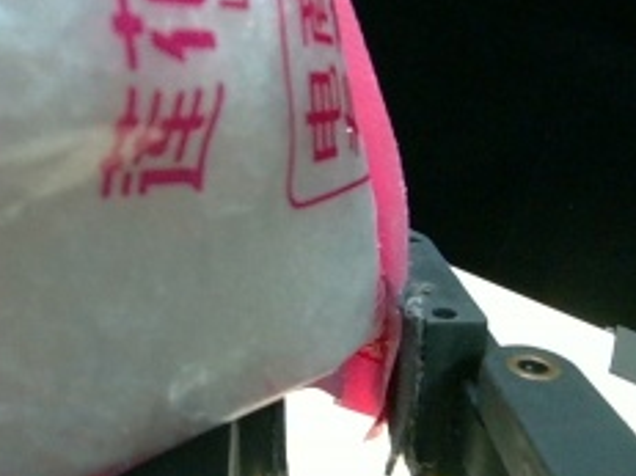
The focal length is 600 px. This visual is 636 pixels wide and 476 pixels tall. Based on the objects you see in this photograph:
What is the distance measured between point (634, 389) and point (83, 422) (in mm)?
265

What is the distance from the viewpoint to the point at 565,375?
2.95 inches

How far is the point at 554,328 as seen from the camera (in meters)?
0.289

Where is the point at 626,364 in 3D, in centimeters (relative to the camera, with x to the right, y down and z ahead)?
(13.7, 5.7, 27.8)

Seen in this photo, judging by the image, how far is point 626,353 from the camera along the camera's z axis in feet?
0.934

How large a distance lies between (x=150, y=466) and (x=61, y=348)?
16mm

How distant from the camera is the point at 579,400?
0.071 metres

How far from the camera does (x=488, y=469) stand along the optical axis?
74 mm

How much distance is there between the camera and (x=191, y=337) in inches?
2.41

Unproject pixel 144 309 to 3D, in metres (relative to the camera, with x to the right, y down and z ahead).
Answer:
(-0.017, 0.007, 0.057)

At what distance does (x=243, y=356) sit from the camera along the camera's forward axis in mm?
67

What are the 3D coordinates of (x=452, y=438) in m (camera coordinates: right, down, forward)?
(0.018, 0.027, 0.083)

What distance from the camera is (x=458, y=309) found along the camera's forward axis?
83mm

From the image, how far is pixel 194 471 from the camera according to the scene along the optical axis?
5.9 centimetres
